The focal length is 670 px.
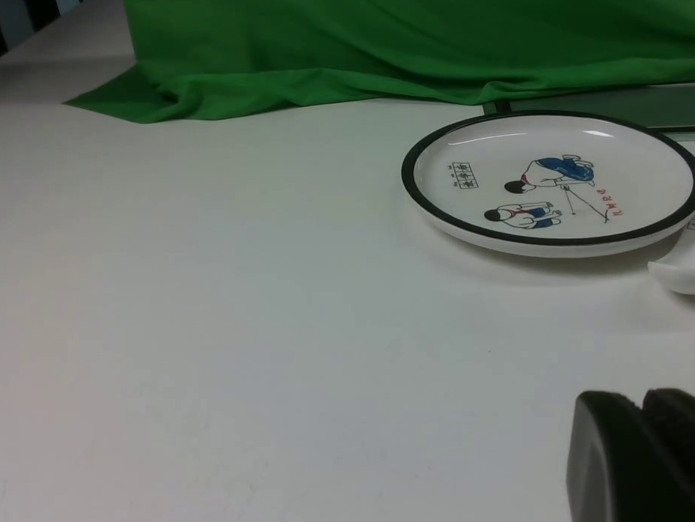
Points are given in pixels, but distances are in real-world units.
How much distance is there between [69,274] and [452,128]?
28.4 centimetres

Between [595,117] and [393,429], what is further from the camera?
[595,117]

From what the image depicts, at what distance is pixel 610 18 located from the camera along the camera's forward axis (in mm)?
582

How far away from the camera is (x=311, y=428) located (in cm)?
30.5

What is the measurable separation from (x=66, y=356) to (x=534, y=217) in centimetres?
28.3

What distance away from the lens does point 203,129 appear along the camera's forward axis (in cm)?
60.2

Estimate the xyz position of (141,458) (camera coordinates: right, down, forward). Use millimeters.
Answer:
(-90, 87, 300)

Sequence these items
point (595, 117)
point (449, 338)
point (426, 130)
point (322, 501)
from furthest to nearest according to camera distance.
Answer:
point (426, 130), point (595, 117), point (449, 338), point (322, 501)

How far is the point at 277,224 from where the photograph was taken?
1.498ft

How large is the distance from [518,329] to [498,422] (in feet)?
0.210

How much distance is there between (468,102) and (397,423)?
1.221 ft

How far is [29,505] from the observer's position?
286mm

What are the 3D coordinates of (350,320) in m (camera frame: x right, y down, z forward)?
(0.002, 0.032, 0.366)

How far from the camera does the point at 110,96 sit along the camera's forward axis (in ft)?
2.197

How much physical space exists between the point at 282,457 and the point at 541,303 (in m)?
0.163

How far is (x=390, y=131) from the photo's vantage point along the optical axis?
1.857 feet

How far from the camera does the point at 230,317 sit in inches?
14.88

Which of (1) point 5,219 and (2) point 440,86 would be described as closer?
(1) point 5,219

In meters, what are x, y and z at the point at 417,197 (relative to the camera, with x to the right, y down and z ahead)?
(0.043, -0.040, 0.418)

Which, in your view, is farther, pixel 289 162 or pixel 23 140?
pixel 23 140

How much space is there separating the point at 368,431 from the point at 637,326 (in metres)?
0.151

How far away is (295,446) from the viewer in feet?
0.974

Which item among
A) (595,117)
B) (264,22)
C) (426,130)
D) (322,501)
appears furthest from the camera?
(264,22)
